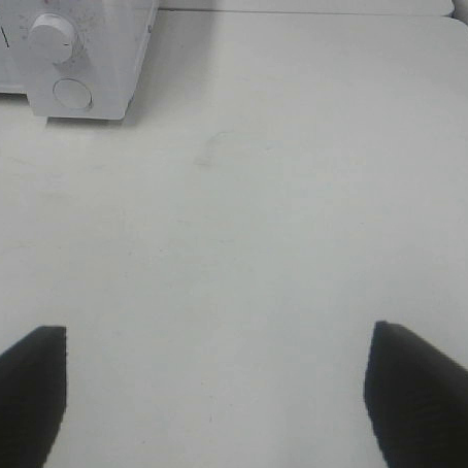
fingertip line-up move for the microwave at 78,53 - 4.6 inches to the left and 2.1 inches up
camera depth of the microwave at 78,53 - 18.3 inches
